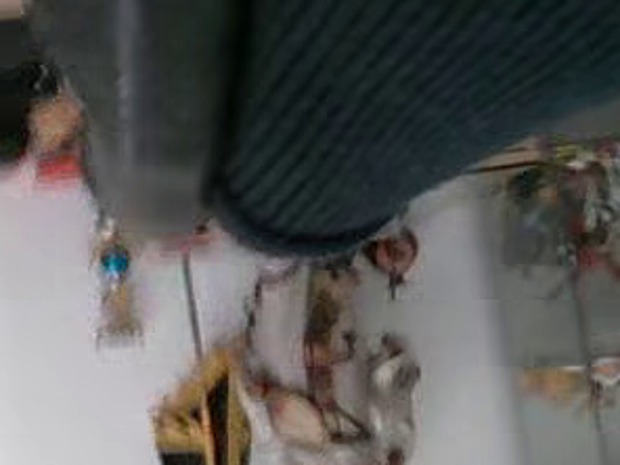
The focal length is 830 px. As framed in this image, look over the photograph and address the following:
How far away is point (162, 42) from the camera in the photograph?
0.254 feet

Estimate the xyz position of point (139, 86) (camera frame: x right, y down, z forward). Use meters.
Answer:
(-0.017, -0.014, 0.083)

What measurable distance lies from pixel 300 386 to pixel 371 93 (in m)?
1.35

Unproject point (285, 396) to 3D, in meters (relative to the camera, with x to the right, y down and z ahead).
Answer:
(-0.042, 0.278, 1.393)

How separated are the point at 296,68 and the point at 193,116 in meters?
0.01

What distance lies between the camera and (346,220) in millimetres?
99

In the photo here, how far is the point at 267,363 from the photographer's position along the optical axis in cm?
144.3

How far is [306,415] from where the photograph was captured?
54.52 inches

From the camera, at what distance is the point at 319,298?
1417 millimetres

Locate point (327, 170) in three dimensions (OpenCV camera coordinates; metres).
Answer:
(0.002, -0.007, 0.092)

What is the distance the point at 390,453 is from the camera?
1380 millimetres

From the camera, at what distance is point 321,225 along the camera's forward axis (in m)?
0.10

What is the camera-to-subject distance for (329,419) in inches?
54.64

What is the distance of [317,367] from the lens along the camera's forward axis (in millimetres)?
1394
